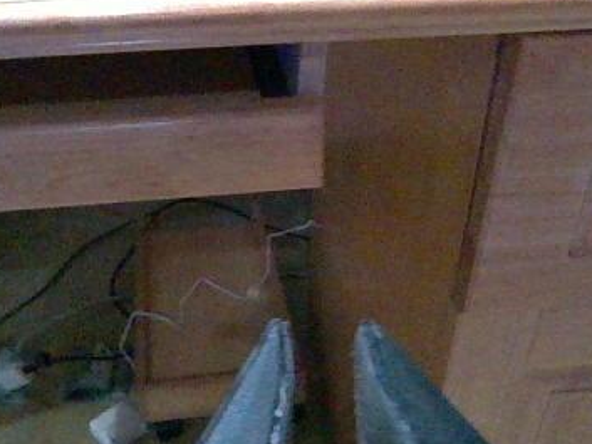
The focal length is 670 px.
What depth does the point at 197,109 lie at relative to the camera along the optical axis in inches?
13.00

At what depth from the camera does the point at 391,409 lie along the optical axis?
3.17 inches

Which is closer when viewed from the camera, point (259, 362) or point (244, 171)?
point (259, 362)

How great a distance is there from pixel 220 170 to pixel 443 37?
0.18 meters

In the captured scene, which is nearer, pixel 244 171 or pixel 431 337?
pixel 244 171

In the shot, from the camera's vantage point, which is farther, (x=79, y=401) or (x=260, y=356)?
(x=79, y=401)

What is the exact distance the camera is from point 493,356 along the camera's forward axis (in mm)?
488

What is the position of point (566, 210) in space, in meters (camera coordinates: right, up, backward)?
(0.165, 0.007, -0.417)

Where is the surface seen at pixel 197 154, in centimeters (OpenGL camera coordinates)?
(-5.0, 3.4, -33.2)

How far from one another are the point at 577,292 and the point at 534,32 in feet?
0.65

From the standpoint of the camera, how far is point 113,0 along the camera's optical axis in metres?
0.29

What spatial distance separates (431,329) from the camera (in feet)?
1.71

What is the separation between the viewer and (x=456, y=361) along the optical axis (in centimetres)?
48.6

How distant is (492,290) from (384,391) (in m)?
0.39

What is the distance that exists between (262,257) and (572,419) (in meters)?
0.64

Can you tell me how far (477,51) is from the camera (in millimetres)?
386

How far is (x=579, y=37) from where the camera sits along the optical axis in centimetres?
34.8

